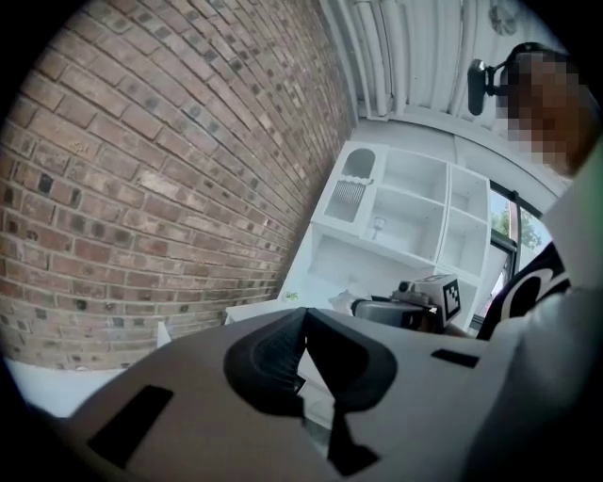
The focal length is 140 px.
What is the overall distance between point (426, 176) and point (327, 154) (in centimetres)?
73.8

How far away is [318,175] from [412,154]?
25.69 inches

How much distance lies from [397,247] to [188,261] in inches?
42.56

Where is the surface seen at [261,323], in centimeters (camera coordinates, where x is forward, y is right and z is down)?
(7.8, -2.6, 5.1)

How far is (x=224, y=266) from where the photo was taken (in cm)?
58.0

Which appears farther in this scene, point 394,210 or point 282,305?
point 394,210

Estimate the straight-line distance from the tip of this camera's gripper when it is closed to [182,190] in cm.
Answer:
49.1

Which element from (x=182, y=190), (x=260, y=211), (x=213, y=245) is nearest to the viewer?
(x=182, y=190)

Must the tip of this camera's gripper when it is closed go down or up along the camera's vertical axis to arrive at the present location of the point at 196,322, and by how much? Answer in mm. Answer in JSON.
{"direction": "down", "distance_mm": 325}

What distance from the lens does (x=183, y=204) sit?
1.193ft

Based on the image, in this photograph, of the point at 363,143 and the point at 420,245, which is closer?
the point at 420,245

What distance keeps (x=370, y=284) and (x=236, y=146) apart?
1047 millimetres

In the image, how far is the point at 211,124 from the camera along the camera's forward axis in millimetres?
332

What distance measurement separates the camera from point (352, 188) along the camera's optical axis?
0.792m

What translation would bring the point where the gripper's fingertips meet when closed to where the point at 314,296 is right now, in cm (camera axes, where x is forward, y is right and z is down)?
(89.2, 7.2, 35.9)

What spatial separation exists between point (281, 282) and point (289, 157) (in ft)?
2.813

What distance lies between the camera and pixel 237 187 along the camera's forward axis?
1.687 feet

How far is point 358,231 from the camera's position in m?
0.710

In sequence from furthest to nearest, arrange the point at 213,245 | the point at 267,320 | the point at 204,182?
1. the point at 213,245
2. the point at 204,182
3. the point at 267,320

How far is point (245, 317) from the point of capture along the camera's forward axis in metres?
0.506

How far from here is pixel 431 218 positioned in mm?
685

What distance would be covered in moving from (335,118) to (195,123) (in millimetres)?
1038

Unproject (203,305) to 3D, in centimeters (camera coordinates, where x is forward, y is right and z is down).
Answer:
(52.4, -44.5, 29.2)

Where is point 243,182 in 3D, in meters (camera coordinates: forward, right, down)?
(0.525, -0.240, -0.233)

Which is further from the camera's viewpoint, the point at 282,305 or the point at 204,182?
the point at 282,305

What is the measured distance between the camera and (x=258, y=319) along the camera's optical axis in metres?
0.083

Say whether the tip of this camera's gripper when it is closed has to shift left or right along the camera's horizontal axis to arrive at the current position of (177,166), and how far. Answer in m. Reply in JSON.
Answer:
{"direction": "left", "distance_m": 0.374}
